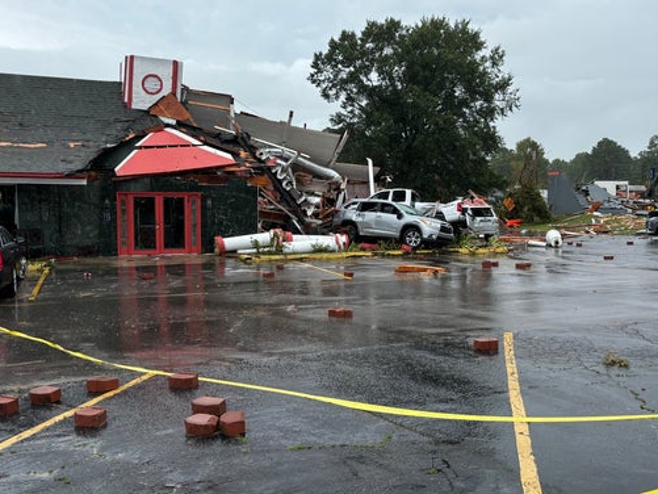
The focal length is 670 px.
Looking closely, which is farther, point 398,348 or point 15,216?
point 15,216

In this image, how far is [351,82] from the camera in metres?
51.2

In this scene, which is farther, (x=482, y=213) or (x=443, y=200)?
(x=443, y=200)

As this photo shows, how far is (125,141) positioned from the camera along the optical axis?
24.1 meters

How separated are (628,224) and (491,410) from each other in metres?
38.0

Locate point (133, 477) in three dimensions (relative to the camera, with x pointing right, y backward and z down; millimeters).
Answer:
(-1182, -4161, 1397)

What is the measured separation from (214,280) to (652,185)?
44438 millimetres

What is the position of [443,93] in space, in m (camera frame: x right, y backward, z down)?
(8.68, -50.63, -11.63)

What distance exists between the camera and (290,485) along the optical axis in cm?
397

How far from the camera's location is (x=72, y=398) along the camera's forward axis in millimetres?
5990

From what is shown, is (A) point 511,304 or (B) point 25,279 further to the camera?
(B) point 25,279

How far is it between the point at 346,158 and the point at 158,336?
43421 mm

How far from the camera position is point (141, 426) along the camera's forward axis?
5.16 m

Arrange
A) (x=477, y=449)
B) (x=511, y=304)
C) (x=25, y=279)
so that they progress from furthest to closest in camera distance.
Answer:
1. (x=25, y=279)
2. (x=511, y=304)
3. (x=477, y=449)

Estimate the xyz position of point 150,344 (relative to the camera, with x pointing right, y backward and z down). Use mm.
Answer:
(-2182, -8404, 1199)

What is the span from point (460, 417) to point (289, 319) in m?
5.12

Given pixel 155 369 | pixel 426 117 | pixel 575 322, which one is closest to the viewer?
pixel 155 369

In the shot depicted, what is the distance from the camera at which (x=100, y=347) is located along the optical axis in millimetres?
8316

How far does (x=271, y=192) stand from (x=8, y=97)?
404 inches

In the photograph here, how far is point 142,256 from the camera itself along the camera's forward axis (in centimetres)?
2294

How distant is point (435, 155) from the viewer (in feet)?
160

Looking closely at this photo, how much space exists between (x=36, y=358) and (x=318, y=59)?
47.5m

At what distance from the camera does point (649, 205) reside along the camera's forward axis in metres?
50.6
